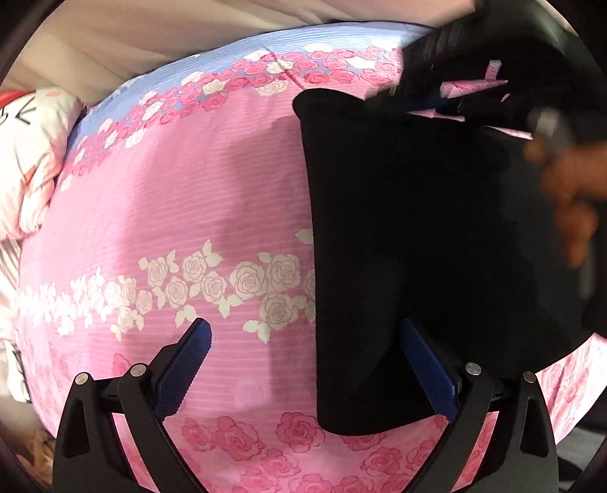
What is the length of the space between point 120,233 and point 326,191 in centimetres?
20.7

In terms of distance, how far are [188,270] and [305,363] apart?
11.0 centimetres

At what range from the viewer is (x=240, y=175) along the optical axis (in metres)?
0.18

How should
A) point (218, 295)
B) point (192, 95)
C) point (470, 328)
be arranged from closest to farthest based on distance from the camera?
point (470, 328)
point (218, 295)
point (192, 95)

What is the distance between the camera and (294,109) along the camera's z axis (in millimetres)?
179

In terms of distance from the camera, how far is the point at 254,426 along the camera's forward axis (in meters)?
0.13

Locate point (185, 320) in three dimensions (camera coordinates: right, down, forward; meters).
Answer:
(-0.089, 0.049, 0.155)

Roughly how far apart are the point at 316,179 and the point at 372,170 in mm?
38

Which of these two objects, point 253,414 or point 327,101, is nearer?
point 253,414

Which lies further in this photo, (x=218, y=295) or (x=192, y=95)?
(x=192, y=95)

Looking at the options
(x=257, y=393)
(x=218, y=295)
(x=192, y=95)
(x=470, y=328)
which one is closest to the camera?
(x=470, y=328)

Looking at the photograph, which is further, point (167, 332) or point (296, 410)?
point (167, 332)

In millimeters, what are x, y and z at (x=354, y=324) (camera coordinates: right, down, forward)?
(27, 38, 123)

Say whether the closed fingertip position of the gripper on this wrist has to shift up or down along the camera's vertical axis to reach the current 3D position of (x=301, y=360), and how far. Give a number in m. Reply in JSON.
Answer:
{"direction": "down", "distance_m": 0.034}

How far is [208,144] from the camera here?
0.20 metres

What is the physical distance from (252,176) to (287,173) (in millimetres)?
29

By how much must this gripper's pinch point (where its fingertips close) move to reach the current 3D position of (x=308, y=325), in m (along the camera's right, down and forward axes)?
(0.002, 0.011, 0.016)

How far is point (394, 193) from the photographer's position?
13.8 centimetres

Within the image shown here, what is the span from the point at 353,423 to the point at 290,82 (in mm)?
319

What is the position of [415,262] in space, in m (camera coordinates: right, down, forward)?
(0.064, 0.005, 0.127)

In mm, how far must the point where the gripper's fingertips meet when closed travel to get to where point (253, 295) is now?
43

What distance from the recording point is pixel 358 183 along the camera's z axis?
142 millimetres

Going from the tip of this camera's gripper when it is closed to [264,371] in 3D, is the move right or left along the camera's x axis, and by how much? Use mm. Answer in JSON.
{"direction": "left", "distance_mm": 26}

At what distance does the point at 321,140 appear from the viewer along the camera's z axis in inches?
6.09

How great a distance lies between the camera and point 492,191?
13.1 centimetres

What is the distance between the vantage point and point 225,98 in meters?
0.22

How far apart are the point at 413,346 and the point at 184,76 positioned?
445mm
